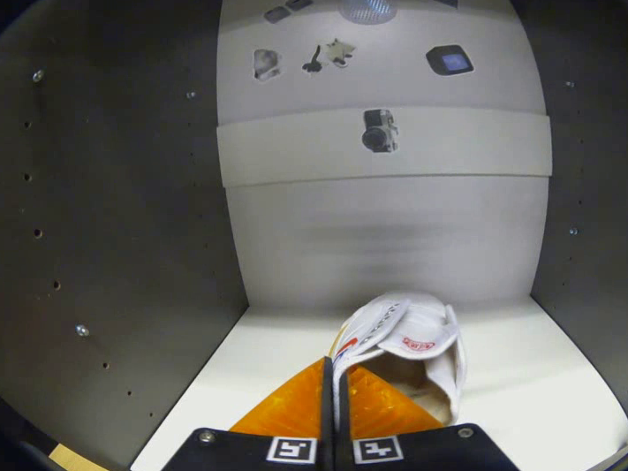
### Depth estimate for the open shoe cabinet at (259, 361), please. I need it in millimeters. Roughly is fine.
238

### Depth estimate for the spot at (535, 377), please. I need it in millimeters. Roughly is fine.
154

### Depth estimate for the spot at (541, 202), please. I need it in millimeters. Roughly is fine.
236

